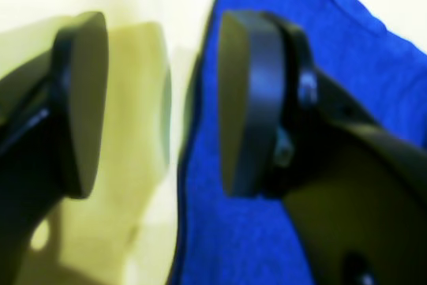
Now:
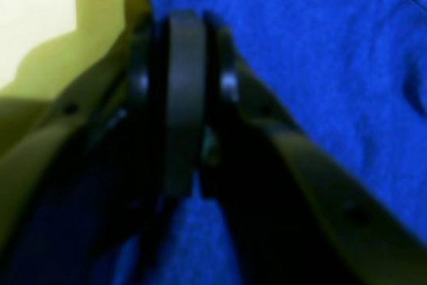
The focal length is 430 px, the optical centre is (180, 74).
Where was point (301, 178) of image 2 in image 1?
on the gripper
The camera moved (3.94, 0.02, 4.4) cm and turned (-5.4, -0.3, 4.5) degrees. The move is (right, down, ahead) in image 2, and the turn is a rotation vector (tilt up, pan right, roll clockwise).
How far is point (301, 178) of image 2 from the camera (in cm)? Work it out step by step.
Same point in image 1: it moves with the camera, so can't triangulate
Depth by eye ≈ 6.9 cm
